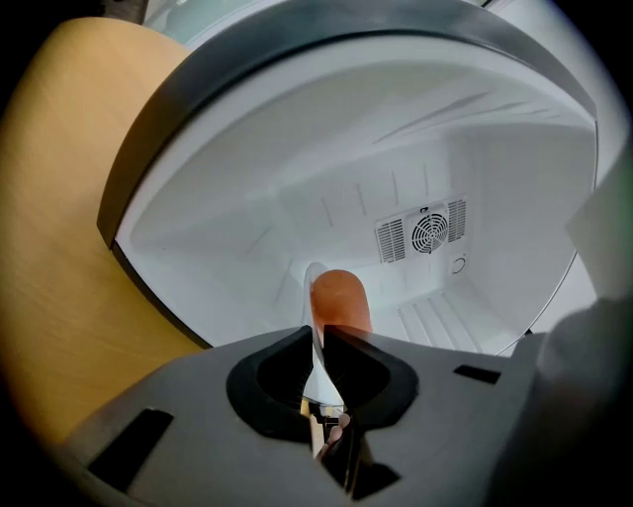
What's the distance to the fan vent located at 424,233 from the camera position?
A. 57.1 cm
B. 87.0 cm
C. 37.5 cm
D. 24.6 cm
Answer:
D
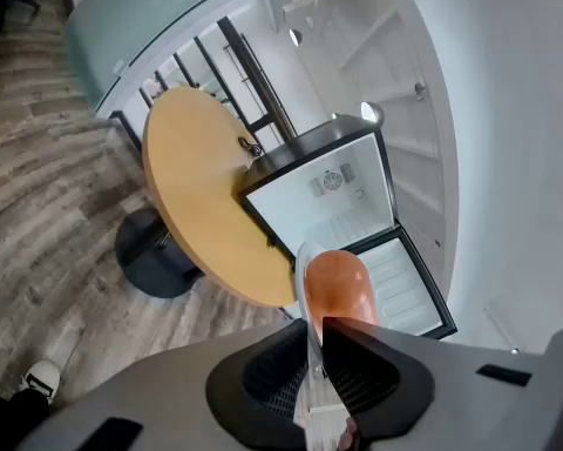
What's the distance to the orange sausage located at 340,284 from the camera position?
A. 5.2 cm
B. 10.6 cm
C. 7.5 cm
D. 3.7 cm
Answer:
B
